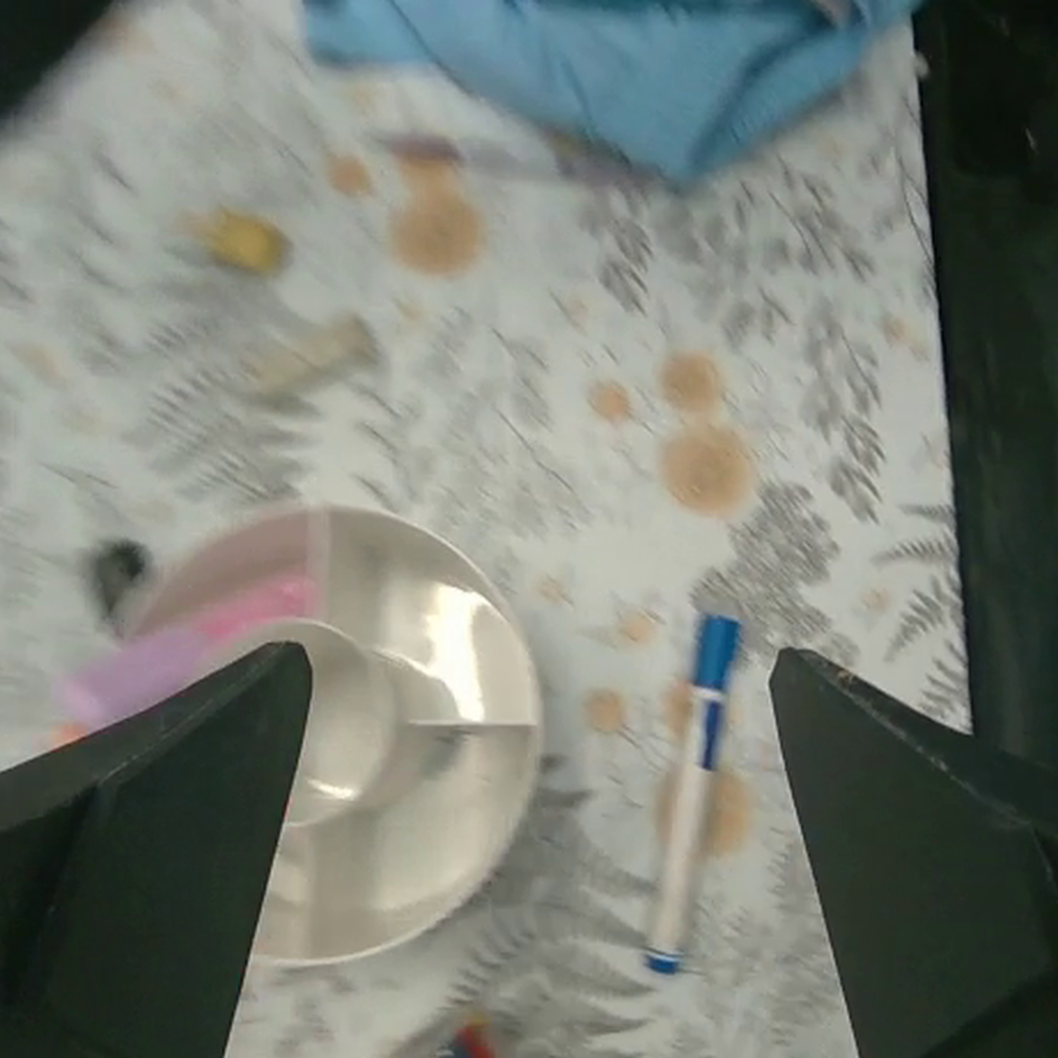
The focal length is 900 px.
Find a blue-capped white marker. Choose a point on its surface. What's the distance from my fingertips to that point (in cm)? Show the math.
Where the fingertips would meet: at (538, 668), depth ≈ 14.9 cm
Blue-capped white marker: at (719, 632), depth ≈ 37.7 cm
Forward = object depth - fingertip depth = 37.7 - 14.9 = 22.8 cm
Right of the fingertips ≈ 7.4 cm
Down from the fingertips ≈ 1.3 cm
Distance = sqrt(forward^2 + right^2 + down^2) = sqrt(22.8^2 + 7.4^2 + 1.3^2) = 24.0 cm
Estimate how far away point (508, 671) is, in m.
0.36
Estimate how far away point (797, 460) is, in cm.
40.4
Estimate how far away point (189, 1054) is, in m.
0.10
